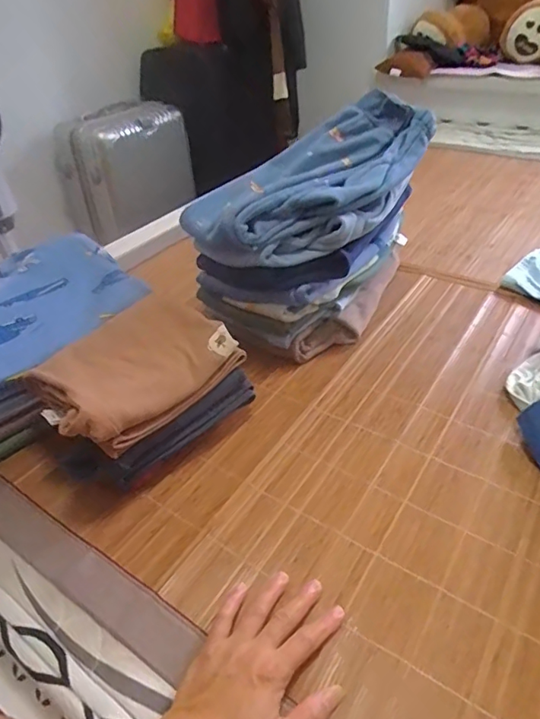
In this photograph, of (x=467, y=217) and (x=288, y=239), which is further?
(x=467, y=217)

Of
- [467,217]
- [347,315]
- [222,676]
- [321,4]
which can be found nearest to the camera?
[222,676]

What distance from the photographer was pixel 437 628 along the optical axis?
1.415ft

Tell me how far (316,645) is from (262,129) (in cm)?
156.1

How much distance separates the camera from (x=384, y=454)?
58.1 cm

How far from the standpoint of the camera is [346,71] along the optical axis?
5.160ft

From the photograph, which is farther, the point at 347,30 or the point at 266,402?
the point at 347,30

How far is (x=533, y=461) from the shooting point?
555mm

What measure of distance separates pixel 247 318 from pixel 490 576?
431 mm

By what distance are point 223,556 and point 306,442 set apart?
168mm

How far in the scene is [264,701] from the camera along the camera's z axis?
37.5 cm

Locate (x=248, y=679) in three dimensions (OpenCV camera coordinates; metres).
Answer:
(-0.016, 0.244, 0.386)

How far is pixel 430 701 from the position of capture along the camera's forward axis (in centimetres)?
38.7

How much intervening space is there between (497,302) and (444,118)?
0.958m

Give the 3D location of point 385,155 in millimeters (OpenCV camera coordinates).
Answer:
(153, -270, 673)

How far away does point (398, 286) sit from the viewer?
857 millimetres

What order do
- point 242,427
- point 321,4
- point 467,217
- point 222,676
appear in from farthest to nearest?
point 321,4
point 467,217
point 242,427
point 222,676

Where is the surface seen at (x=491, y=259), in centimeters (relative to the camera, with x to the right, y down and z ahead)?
(40.0, -18.0, 91.6)

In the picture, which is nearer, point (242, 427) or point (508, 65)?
point (242, 427)

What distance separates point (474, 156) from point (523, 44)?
1.406 ft

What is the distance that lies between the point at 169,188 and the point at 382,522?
1368mm

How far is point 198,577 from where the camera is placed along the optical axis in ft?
1.559

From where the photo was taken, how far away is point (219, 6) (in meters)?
1.470
